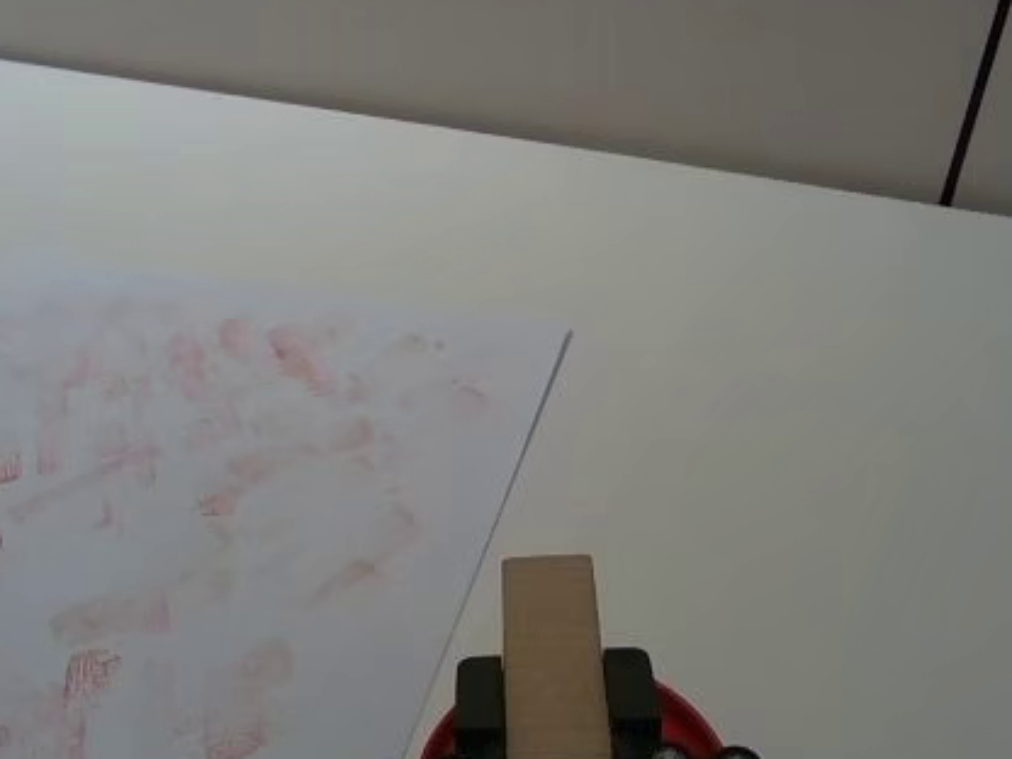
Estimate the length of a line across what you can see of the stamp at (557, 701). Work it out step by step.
Actual size ≈ 1.7 cm
Edges: (505, 703), (607, 700)
Apparent size = √((607 - 505)² + (703 - 700)²) = 102 px
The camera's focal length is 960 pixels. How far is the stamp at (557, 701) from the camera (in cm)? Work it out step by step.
Depth = focal length · actual size / apparent size = 960 · 1.7 / 102 = 16.0 cm
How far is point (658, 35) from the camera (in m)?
0.434
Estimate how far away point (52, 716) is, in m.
0.206
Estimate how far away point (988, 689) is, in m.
0.216
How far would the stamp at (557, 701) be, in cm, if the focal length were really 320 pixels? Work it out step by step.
Depth = focal length · actual size / apparent size = 320 · 1.7 / 102 = 5.3 cm
